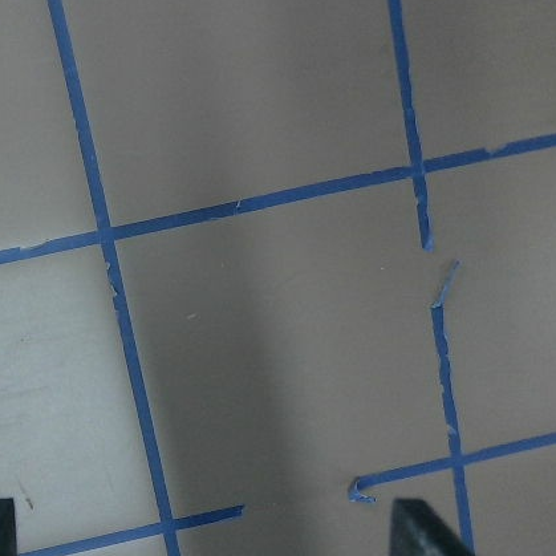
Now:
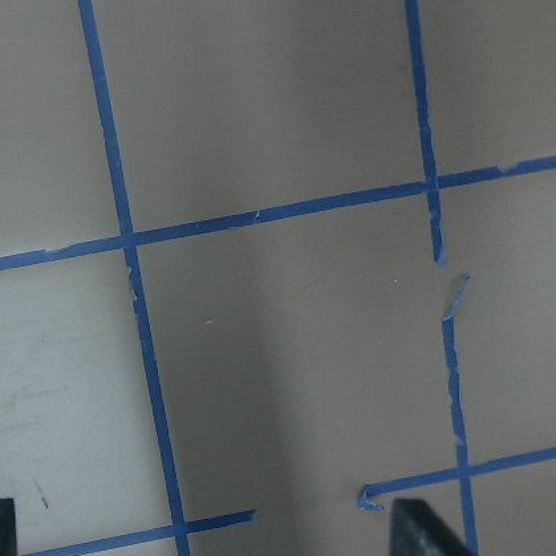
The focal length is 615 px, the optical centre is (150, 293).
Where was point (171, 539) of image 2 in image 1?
[160, 536]
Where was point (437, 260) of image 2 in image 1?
[424, 247]
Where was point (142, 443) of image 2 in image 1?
[127, 441]
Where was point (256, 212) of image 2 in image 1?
[236, 203]
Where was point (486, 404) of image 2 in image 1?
[478, 391]
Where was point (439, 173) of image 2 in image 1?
[425, 156]
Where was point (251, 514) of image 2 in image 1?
[240, 509]
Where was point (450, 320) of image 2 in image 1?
[439, 307]
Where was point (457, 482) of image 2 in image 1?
[450, 471]
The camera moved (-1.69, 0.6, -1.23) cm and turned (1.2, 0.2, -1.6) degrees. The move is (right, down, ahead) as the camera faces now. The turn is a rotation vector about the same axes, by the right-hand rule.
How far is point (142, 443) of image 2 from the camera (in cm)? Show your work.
Match in image 1: (127, 441)
Lens distortion: small
Without the rotation = (127, 441) rotated by (-1.2, -0.2, 1.6) degrees = (120, 454)
Parallax in x = 120 − 142 = -22 px
Pixels from centre = 120 − 150 = -30 px
Depth = (focal length × move right − pixels from centre × move ahead) / parallax = (615 × (-1.69) − (-30) × (-1.23)) / (-22) = (-1039.35 − 36.9) / (-22) = -1076.25 / (-22) = 48.9 cm
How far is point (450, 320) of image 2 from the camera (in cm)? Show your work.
Match in image 1: (439, 307)
Lens distortion: small
Without the rotation = (439, 307) rotated by (-1.2, -0.2, 1.6) degrees = (436, 328)
Parallax in x = 436 − 450 = -14 px
Pixels from centre = 436 − 150 = 286 px
Depth = (focal length × move right − pixels from centre × move ahead) / parallax = (615 × (-1.69) − 286 × (-1.23)) / (-14) = (-1039.35 − (-351.78)) / (-14) = -687.57 / (-14) = 49.1 cm
